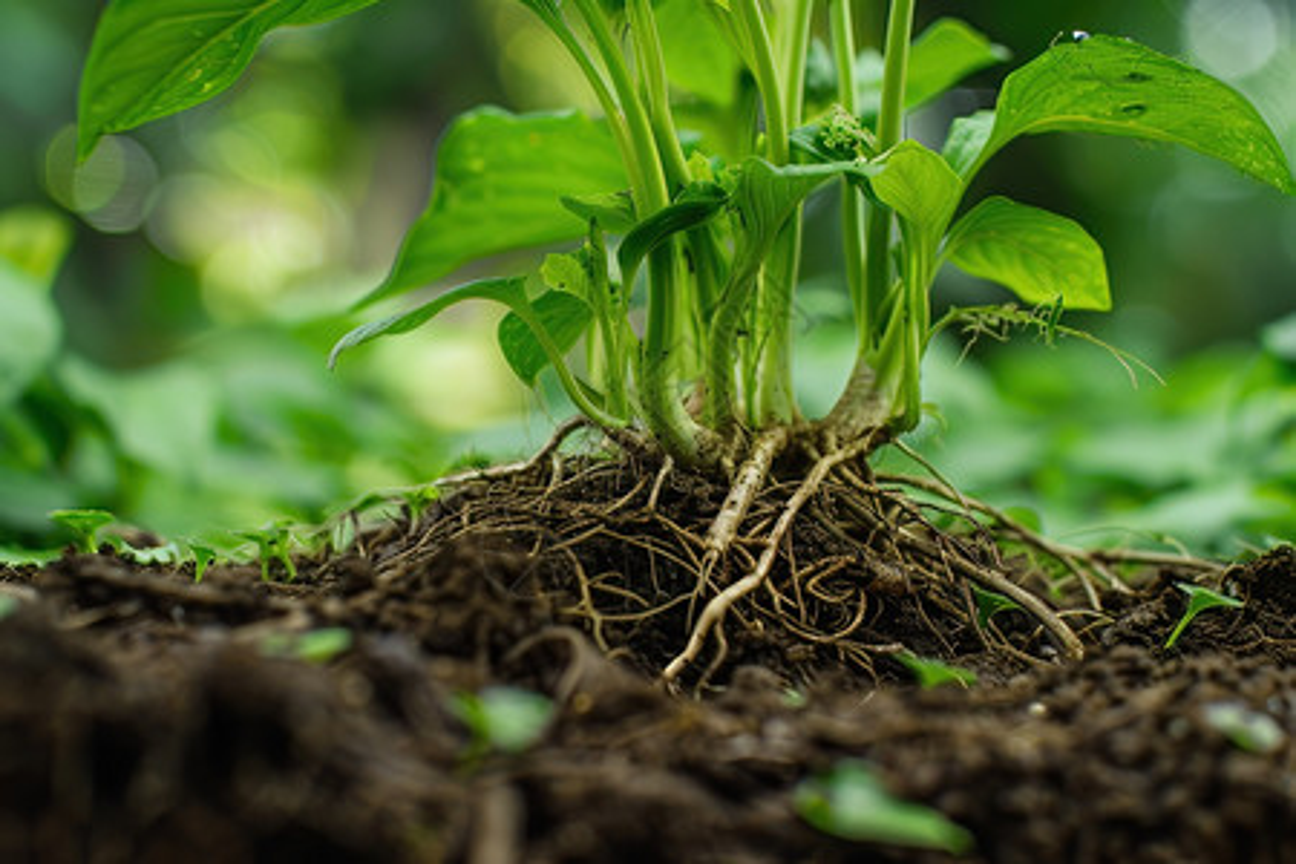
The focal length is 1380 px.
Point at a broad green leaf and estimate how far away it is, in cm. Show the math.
Pixel: (505, 191)
Opposite edges: (364, 300), (606, 125)
Size in the image = √((606 - 364)² + (300 - 125)²) = 299 px
Actual size ≈ 12.2 cm
Depth = focal length · actual size / size in the image = 1380 · 12.2 / 299 = 56.3 cm
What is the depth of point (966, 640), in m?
0.480
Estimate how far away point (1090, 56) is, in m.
0.435
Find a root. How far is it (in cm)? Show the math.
Pixel: (764, 560)
Opposite edges: (666, 681), (865, 439)
Size in the image = √((865 - 666)² + (681 - 439)²) = 313 px
Actual size ≈ 9.7 cm
Depth = focal length · actual size / size in the image = 1380 · 9.7 / 313 = 42.8 cm
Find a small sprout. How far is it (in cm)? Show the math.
Pixel: (874, 813)
Opposite edges: (799, 787), (972, 845)
Size in the image = √((972 - 799)² + (845 - 787)²) = 182 px
Actual size ≈ 4.0 cm
Depth = focal length · actual size / size in the image = 1380 · 4.0 / 182 = 30.3 cm
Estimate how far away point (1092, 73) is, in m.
0.440
